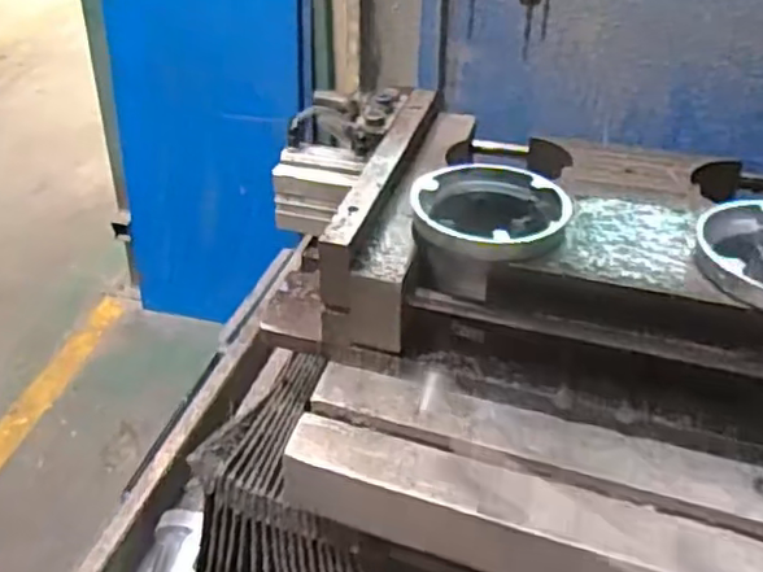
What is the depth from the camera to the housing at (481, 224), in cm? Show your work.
Opposite edges: (411, 214), (574, 214)
Actual size across the line of sight ≈ 10.6 cm
Apparent size = 574 - 411 = 163 px
Focal length ≈ 770 px
Distance from the camera = focal length * actual size / apparent size = 770 * 10.6 / 163 = 50.1 cm
